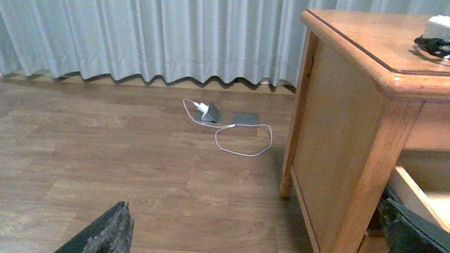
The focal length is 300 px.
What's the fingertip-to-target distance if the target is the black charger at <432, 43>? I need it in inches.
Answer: 13.5 inches.
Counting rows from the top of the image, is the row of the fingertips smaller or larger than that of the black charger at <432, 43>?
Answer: Larger.
